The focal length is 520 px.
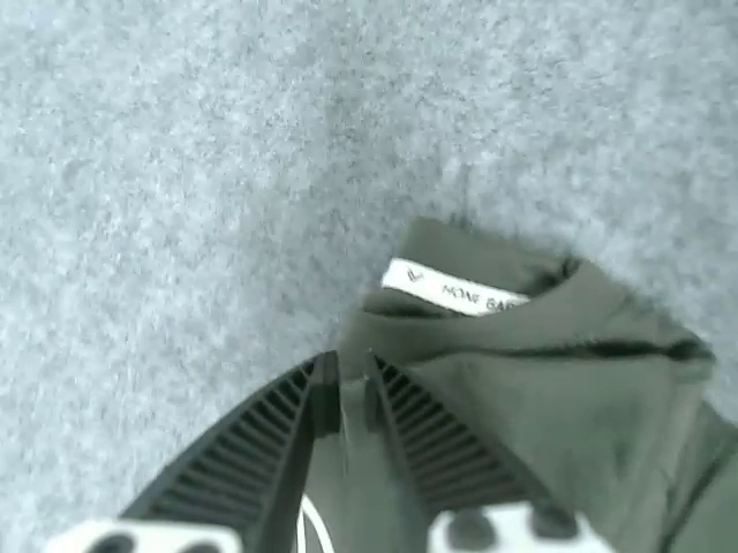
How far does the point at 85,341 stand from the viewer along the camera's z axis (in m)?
0.221

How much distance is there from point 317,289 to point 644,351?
11.2 centimetres

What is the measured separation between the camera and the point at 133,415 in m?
0.211

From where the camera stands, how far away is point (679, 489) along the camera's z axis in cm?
16.0

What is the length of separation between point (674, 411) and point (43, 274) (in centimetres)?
24.7

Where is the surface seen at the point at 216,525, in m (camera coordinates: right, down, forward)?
(-0.023, 0.037, 0.079)

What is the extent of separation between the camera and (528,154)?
0.622 ft

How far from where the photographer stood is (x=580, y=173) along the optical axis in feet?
0.605

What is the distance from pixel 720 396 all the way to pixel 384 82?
161 mm

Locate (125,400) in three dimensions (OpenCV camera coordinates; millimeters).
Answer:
(-98, 50, 213)

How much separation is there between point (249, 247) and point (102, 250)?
0.225ft

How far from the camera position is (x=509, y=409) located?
0.490ft

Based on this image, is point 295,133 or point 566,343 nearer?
point 566,343

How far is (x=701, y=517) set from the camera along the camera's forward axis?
15.9cm

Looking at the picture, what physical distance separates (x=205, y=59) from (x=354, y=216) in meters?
0.099

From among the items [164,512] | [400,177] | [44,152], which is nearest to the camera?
[164,512]

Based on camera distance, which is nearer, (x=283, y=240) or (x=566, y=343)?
(x=566, y=343)

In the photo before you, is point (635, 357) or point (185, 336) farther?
point (185, 336)

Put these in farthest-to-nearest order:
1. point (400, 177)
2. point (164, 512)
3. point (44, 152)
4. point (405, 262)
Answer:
1. point (44, 152)
2. point (400, 177)
3. point (405, 262)
4. point (164, 512)

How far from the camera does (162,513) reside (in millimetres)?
80

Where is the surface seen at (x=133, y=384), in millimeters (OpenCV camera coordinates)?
(-95, 43, 213)

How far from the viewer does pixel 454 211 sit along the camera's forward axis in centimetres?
19.3

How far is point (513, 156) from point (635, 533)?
128 mm
